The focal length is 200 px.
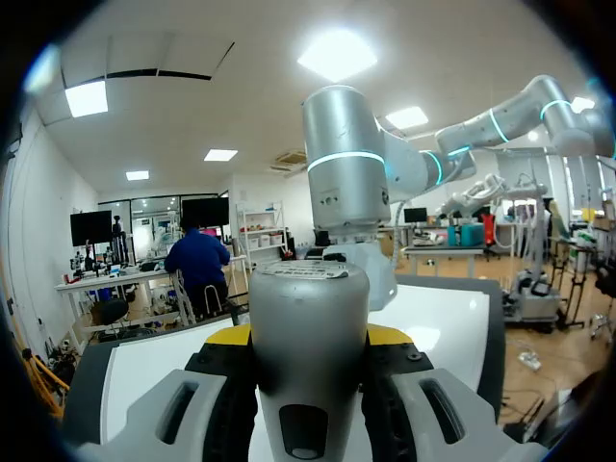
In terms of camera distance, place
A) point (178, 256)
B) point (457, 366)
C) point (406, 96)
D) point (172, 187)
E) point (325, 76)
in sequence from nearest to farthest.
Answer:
point (457, 366) < point (178, 256) < point (325, 76) < point (406, 96) < point (172, 187)

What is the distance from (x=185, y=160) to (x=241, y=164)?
1.334 m

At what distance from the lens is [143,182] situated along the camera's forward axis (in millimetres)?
3755

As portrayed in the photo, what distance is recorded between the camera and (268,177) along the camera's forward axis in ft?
17.463

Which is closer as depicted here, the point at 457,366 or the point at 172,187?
the point at 457,366

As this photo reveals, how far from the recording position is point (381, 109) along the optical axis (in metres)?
2.473

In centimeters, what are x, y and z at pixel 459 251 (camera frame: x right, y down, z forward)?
(105.8, 9.3, 119.4)

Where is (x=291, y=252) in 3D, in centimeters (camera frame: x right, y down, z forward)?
(-58.6, 37.2, 544.2)

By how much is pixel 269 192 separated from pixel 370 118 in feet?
17.719

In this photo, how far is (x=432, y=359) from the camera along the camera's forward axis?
262mm

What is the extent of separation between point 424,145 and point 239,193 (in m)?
4.624

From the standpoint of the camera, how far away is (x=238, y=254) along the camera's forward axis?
2.186 metres

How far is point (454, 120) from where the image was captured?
8.177 ft

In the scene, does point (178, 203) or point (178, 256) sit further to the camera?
point (178, 203)

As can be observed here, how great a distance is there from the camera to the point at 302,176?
19.142 feet

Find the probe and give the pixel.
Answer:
(308,308)

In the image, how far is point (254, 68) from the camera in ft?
4.843

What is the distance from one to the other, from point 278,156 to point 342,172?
4.419m
